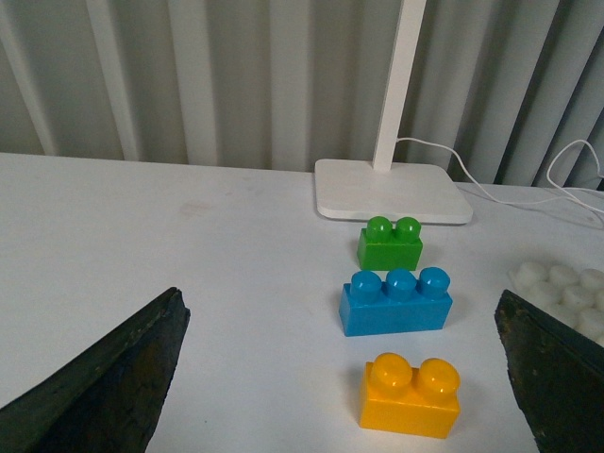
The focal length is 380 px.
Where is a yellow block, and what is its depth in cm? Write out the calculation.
Position in the image: (408, 400)
Edges: (405, 432), (414, 368)
Apparent span = sqrt((414 - 405)^2 + (432 - 368)^2) = 65 px
Real span: about 4.8 cm
Depth = focal length * real span / apparent span = 380 * 4.8 / 65 = 28.1 cm
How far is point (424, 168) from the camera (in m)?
0.64
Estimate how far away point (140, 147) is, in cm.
68.4
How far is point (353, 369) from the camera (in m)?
0.32
